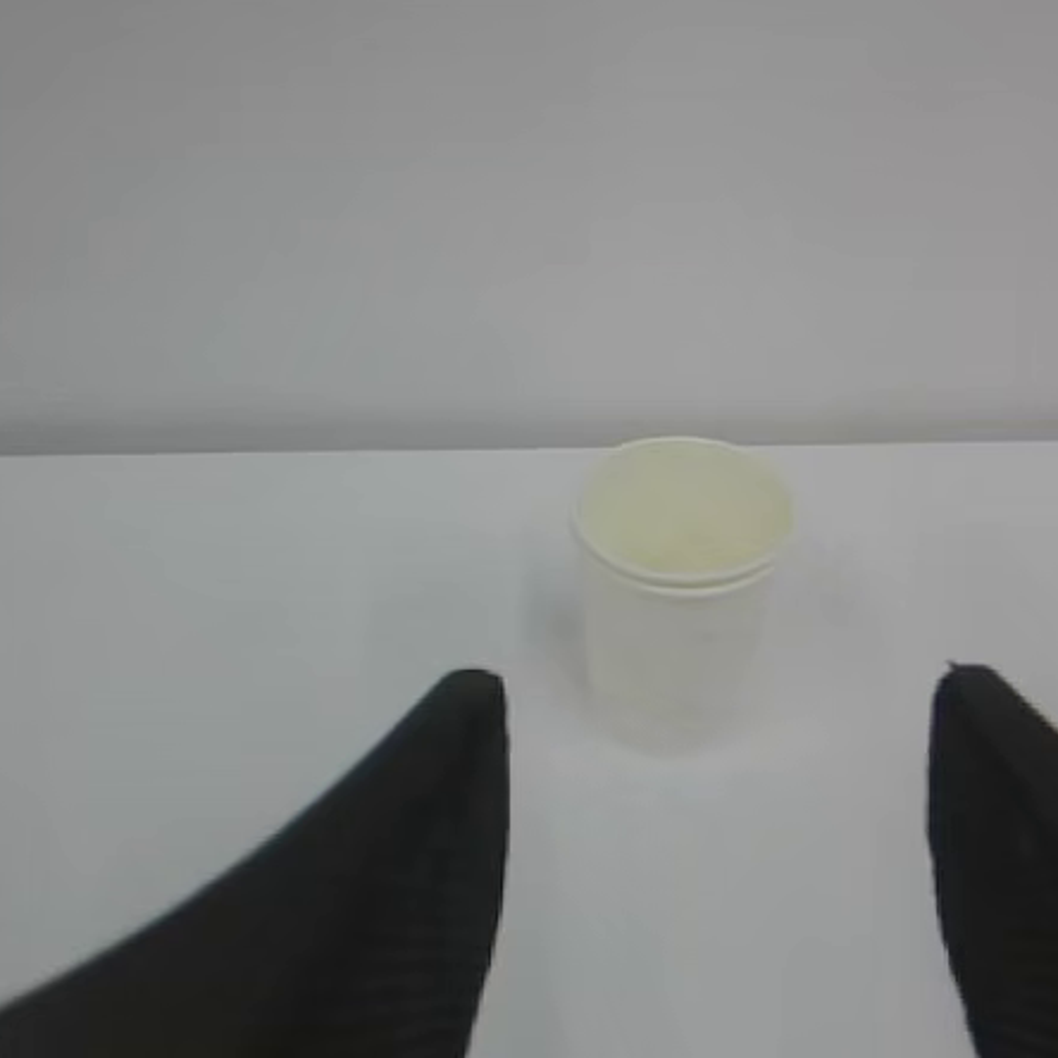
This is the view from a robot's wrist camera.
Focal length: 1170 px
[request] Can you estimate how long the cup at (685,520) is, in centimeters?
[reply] Best guess, 10.0 cm.
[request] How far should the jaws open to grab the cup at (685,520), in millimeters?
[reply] 59 mm, roughly.
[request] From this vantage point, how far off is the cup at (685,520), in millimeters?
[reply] That's 388 mm.
